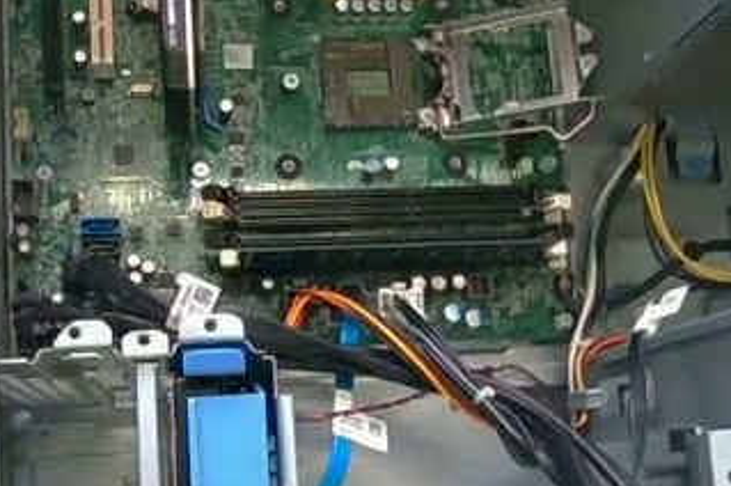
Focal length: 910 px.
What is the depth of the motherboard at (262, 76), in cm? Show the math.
True size ~ 24.8 cm
Endpoints: (10, 76), (585, 76)
Apparent size = 585 - 10 = 575 px
Distance = focal length * true size / apparent size = 910 * 24.8 / 575 = 39.2 cm
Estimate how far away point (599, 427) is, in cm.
37.2
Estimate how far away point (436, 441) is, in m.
0.41
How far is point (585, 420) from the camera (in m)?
0.37
